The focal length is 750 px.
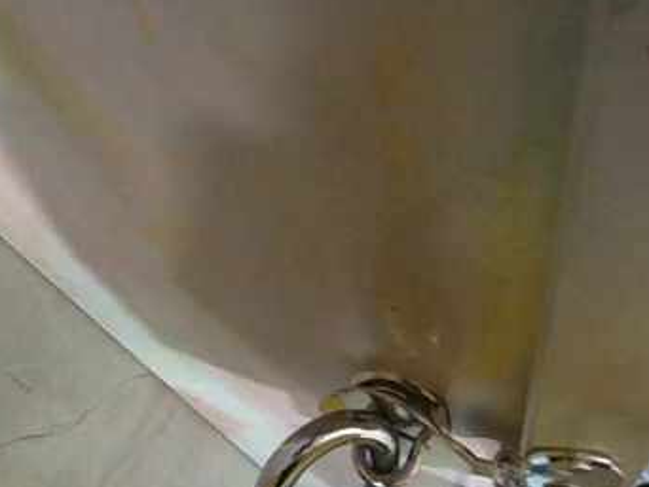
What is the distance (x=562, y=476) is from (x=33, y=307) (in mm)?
80

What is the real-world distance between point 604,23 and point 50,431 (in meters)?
0.10

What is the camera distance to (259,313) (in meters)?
0.10

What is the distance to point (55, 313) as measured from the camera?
11.3 centimetres

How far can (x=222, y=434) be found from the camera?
6.89 inches

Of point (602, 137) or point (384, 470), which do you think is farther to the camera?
point (384, 470)

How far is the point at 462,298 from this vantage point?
7.4 cm

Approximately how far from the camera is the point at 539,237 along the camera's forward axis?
60 mm

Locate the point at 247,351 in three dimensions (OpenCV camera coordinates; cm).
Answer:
(-1.2, 1.6, 11.2)

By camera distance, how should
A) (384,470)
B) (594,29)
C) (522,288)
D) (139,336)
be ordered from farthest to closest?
(139,336) → (384,470) → (522,288) → (594,29)

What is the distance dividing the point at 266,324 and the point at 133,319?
2.7 cm

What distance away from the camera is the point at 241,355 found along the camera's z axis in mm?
115

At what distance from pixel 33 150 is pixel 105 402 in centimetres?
6.3

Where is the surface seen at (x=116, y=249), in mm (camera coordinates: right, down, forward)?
(-26, 1, 94)

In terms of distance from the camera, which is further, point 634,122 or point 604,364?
point 604,364

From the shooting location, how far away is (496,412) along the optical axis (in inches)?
3.73

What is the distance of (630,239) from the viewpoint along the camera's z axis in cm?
5.7

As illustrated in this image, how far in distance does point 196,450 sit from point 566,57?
0.462ft

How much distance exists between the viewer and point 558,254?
2.43 inches

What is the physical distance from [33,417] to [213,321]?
33 millimetres

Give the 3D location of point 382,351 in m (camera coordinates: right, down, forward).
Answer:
(0.007, 0.014, 0.093)

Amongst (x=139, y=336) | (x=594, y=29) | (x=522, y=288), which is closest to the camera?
(x=594, y=29)

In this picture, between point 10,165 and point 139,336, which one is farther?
point 139,336
